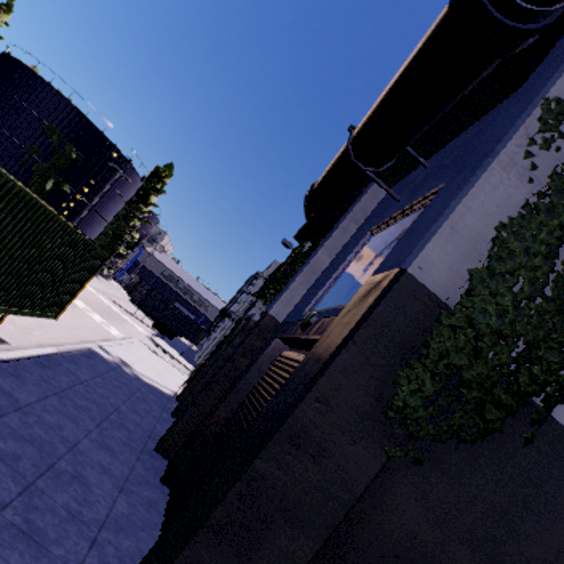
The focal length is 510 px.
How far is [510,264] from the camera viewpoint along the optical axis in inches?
178

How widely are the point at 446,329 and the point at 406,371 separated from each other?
0.48 metres

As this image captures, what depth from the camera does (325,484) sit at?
167 inches

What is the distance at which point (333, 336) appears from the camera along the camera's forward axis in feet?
16.0

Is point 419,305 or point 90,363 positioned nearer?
point 419,305

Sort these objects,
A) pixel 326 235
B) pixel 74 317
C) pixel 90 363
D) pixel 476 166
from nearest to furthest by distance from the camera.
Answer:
pixel 476 166 → pixel 326 235 → pixel 90 363 → pixel 74 317

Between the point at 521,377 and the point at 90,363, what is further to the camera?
the point at 90,363

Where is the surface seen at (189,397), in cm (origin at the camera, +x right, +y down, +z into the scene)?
(-367, 457, 1962)

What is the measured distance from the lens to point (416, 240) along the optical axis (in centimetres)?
484

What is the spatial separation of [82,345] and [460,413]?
56.7ft

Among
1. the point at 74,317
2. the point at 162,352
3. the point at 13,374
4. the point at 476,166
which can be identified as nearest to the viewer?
the point at 476,166

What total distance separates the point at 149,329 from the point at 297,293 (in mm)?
41797

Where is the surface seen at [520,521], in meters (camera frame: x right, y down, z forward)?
(2.36, 2.40, 5.00)

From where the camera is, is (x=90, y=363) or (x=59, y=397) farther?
(x=90, y=363)

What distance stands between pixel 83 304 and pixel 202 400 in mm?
21894

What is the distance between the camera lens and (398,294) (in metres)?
4.51

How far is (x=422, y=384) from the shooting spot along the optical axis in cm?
429

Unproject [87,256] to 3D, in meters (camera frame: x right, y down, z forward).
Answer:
(-5.05, -0.61, 13.07)

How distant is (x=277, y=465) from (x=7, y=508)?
433cm

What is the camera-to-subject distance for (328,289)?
11.9 m

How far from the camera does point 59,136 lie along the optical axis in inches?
1934

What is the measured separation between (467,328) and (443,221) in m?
0.98

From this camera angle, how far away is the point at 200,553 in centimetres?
404
